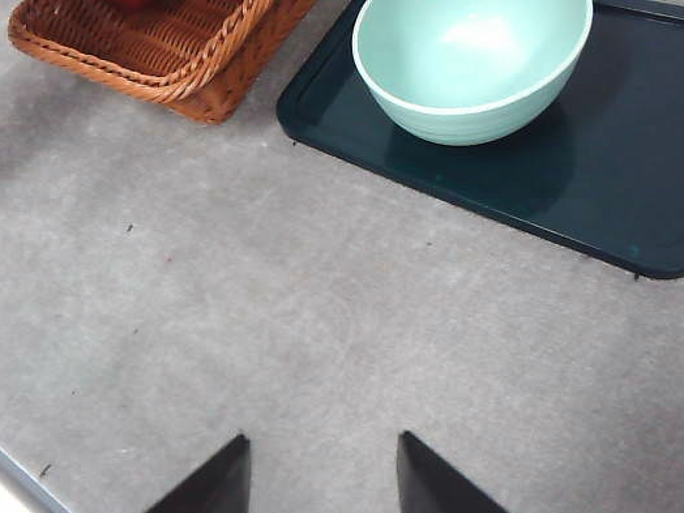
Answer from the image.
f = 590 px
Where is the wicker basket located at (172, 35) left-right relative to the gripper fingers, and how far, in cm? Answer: 11.1 centimetres left
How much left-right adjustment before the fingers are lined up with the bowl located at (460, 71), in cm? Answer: 8.4 centimetres right
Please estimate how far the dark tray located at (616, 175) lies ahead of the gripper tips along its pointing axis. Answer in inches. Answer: 8.2 inches
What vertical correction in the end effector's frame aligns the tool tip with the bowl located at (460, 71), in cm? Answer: 7.8 centimetres up
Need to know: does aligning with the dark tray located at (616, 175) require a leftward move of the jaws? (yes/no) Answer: no
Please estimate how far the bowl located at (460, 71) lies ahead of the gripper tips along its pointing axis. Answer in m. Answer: 0.283 metres
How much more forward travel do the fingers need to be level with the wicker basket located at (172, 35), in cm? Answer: 38.5 centimetres
